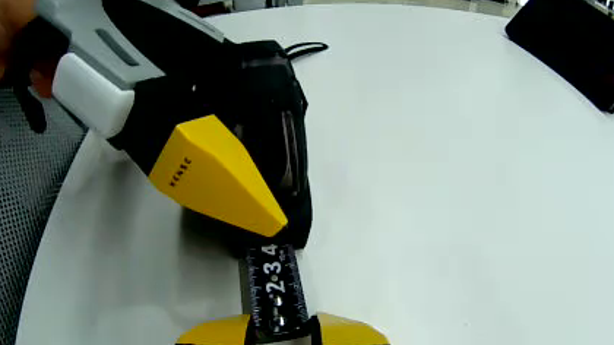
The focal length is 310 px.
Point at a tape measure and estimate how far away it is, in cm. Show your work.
Pixel: (272, 278)
Edge pixels: (247, 298), (302, 287)
Apparent size = √((302 − 247)² + (298 − 287)²) = 56 px
True size ≈ 2.2 cm
Depth = focal length × true size / apparent size = 310 × 2.2 / 56 = 12.2 cm
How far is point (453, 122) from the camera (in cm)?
21.8
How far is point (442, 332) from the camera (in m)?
0.113
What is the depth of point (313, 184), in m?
0.184
